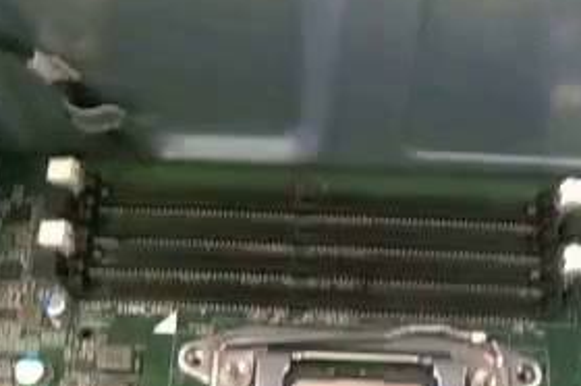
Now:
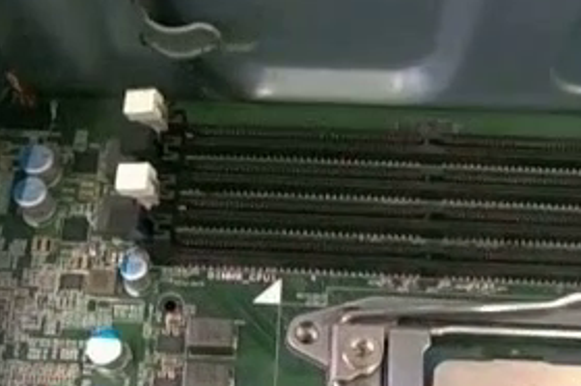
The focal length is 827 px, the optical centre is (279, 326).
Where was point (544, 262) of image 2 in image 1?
[391, 298]
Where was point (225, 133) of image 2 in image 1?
[133, 191]
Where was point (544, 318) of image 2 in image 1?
[385, 346]
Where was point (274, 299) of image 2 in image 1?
[170, 329]
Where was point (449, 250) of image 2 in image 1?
[313, 289]
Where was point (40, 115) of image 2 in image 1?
out of view
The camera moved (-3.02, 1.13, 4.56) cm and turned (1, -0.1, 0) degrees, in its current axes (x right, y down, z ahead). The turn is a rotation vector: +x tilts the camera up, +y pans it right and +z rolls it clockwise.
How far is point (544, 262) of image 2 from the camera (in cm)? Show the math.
Same point in image 1: (391, 298)
Lens distortion: small
With the camera's turn undone = (391, 298) rotated by (-1, 0.1, 0) degrees = (392, 312)
Disparity in x = 392 - 544 = -152 px
Pixels from centre = 392 - 279 = 113 px
Depth = (focal length · move right - pixels from centre · move ahead) / disparity = (827 · (-3.02) - 113 · 4.56) / (-152) = (-2497.54 - 515.28) / (-152) = -3012.82 / (-152) = 19.8 cm
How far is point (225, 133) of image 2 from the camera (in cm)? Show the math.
Same point in image 1: (133, 191)
Lens distortion: small
With the camera's turn undone = (133, 191) rotated by (-1, 0.1, 0) degrees = (135, 206)
Disparity in x = 135 - 225 = -90 px
Pixels from centre = 135 - 279 = -144 px
Depth = (focal length · move right - pixels from centre · move ahead) / disparity = (827 · (-3.02) - (-144) · 4.56) / (-90) = (-2497.54 - (-656.64)) / (-90) = -1840.9 / (-90) = 20.5 cm
